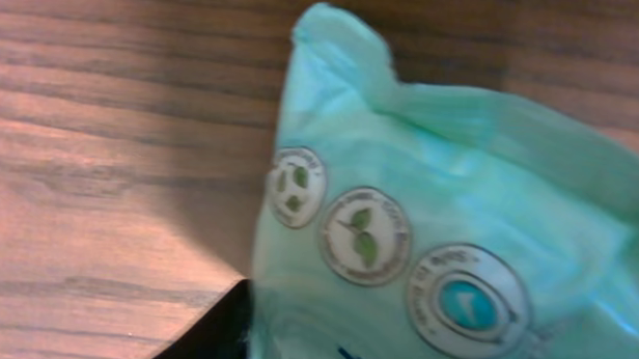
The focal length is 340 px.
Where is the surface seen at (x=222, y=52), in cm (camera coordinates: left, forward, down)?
(2.2, 7.7, -2.9)

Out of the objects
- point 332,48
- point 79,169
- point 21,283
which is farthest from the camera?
point 21,283

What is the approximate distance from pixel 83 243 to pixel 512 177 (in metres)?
0.123

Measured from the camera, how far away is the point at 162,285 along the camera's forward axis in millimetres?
109

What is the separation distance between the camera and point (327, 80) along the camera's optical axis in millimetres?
75

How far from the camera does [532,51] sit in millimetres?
70

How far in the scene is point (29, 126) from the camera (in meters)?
0.090

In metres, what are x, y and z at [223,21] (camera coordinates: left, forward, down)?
(0.021, 0.074, -0.035)

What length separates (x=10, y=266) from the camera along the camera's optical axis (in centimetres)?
11.3

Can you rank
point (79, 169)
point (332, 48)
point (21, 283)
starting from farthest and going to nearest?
1. point (21, 283)
2. point (79, 169)
3. point (332, 48)

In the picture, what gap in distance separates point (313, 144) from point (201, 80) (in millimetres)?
31

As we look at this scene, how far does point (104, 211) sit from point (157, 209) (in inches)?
0.67

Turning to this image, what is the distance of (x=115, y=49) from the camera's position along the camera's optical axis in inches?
3.12

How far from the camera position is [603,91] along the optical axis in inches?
2.84

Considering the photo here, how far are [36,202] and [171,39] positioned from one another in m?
0.069

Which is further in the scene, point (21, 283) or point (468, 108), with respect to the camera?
point (21, 283)

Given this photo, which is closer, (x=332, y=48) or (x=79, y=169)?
(x=332, y=48)

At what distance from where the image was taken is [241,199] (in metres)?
0.092

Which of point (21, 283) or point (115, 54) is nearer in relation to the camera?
point (115, 54)

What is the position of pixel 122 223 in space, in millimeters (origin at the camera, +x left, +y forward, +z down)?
(59, 100, 13)

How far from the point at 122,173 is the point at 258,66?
0.050 m

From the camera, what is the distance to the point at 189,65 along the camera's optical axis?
0.259ft
